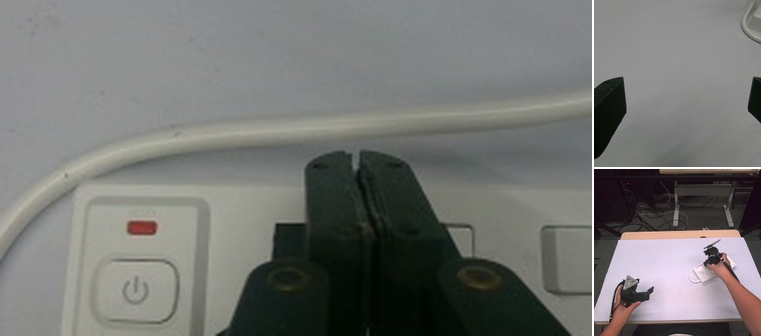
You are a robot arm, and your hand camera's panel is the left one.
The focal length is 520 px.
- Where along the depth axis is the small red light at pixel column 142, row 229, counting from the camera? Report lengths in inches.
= 4.4
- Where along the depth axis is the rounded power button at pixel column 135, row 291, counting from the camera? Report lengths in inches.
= 4.3
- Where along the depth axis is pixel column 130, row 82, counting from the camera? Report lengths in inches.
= 5.9
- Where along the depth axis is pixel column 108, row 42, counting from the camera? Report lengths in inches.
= 6.0
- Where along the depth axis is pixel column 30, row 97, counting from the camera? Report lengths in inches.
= 6.0
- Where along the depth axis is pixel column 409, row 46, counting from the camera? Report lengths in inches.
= 5.6
